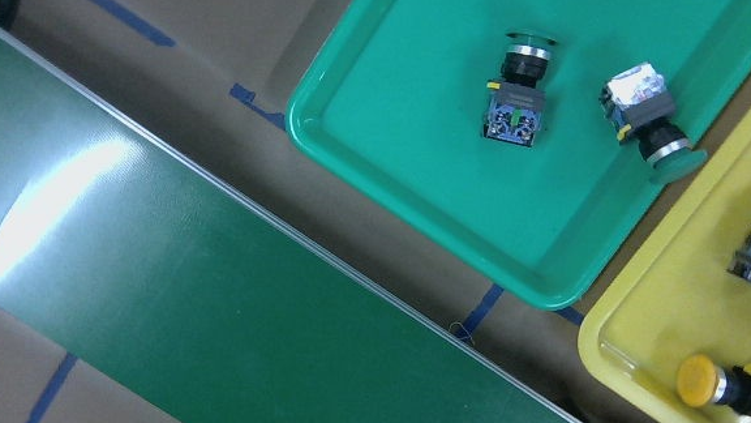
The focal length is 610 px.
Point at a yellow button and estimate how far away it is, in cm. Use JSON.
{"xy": [699, 375], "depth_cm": 45.0}
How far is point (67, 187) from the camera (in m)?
0.39
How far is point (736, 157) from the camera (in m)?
0.42
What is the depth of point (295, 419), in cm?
40.8
